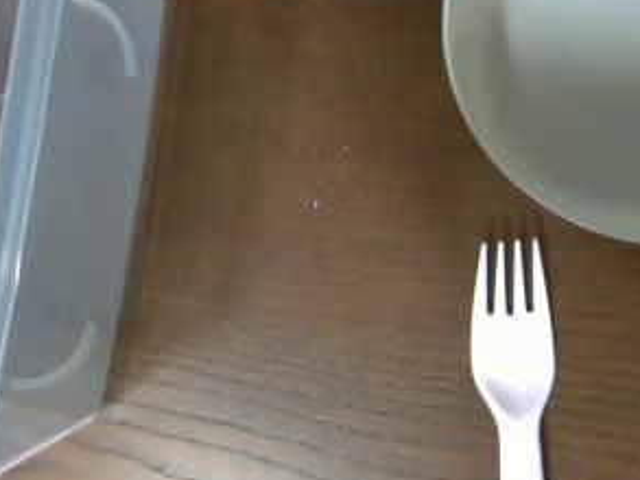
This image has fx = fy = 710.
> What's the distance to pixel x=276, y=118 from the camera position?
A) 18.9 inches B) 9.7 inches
B)
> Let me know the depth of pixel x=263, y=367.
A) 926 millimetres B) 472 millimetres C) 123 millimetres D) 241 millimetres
D)
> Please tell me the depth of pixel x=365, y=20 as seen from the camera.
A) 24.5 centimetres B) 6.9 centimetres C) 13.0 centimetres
A)
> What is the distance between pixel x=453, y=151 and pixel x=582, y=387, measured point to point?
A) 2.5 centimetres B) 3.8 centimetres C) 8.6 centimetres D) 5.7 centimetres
C)
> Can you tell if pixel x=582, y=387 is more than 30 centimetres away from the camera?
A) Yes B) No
B)
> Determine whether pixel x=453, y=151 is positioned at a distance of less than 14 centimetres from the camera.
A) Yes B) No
B)
